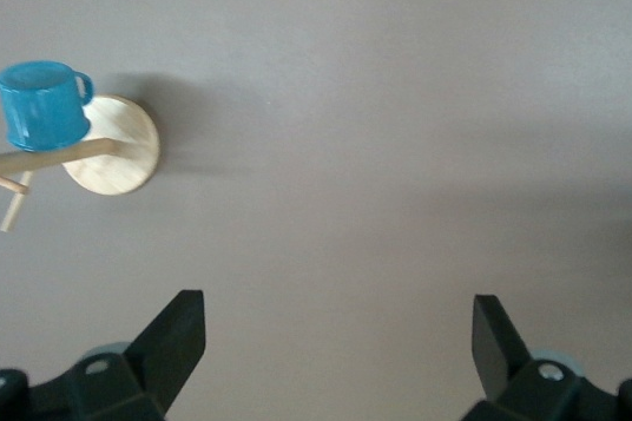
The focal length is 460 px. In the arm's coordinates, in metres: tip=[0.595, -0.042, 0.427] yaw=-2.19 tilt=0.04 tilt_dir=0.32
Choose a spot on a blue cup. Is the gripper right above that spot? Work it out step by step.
Blue cup: at (43, 98)
Spot straight below the gripper: (370, 173)
Gap right in the image ≈ -0.308 m
Gap up in the image ≈ 0.098 m
Image right, in the arm's axes = (cos(yaw), sin(yaw)) = (cos(-2.19), sin(-2.19)) = (-0.580, -0.814)
Image up, in the arm's axes = (-sin(yaw), cos(yaw)) = (0.814, -0.580)
Move = gap right * image right + gap up * image up = -0.308 * (-0.580, -0.814) + 0.098 * (0.814, -0.580) = (0.258, 0.194) m
Goal = tip + move = (0.595, -0.042) + (0.258, 0.194) = (0.853, 0.152) m
Length of the move = sqrt(0.258^2 + 0.194^2) = 0.323 m
Lined up (within 0.02 m)? 0.323 >= 0.02, so no
